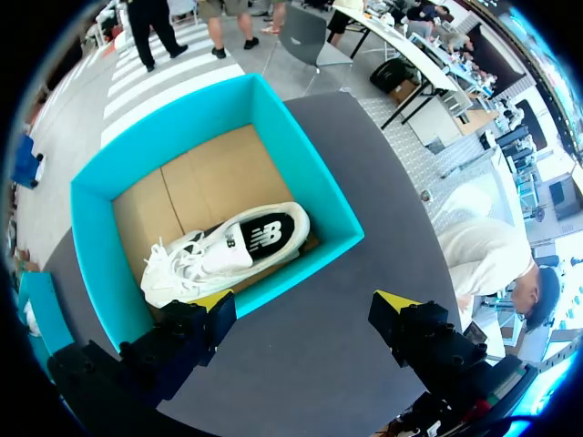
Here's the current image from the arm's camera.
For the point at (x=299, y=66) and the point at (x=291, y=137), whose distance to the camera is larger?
The point at (x=299, y=66)
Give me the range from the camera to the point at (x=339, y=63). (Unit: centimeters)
Approx. 95.4 centimetres
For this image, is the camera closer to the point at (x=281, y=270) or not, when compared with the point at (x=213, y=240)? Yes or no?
No
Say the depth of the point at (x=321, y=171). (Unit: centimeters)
Approx. 22.8 centimetres
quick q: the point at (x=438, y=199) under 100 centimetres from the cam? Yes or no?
No
